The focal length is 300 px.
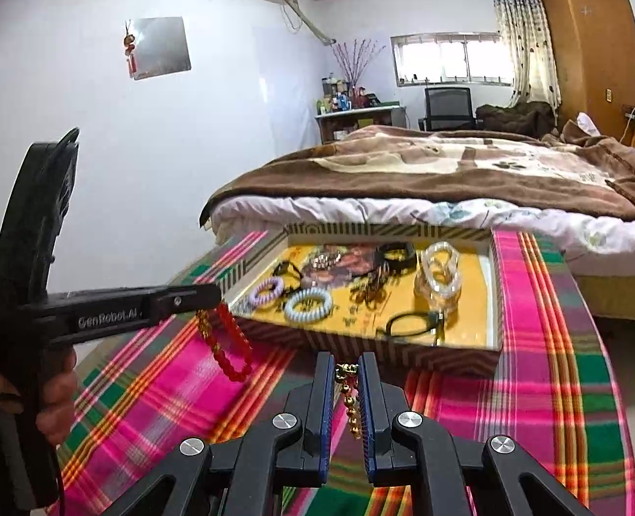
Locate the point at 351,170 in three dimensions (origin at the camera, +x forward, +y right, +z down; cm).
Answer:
(104.6, 11.7, -31.5)

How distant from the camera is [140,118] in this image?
1223 mm

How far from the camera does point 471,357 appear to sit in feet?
0.668

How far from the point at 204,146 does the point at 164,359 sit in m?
1.599

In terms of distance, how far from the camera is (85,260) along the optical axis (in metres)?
1.059

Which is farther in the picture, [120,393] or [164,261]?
[164,261]

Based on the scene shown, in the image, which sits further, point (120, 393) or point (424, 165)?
point (424, 165)

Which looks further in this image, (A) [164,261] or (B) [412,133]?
(B) [412,133]

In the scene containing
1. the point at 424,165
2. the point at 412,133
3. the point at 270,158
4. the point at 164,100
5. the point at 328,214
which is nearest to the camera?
the point at 328,214

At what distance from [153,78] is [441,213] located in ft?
5.132

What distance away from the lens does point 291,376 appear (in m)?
0.262

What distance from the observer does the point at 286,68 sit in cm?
217.1

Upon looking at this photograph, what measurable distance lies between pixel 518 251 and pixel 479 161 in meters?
0.878

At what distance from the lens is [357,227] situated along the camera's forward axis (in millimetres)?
459

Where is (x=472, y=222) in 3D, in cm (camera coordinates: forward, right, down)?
(61.5, 34.8, -8.7)

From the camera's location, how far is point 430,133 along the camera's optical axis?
1.835 meters

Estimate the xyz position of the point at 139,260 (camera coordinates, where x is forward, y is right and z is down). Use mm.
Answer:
(1324, -896, -9)

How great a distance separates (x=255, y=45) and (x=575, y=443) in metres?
2.526

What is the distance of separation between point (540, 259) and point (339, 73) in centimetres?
302.2

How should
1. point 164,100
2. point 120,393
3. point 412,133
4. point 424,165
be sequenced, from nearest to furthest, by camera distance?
point 120,393 → point 424,165 → point 164,100 → point 412,133

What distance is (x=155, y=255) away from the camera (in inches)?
55.42

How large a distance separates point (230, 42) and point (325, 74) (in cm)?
132.5

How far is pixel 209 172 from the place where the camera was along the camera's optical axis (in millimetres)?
1680
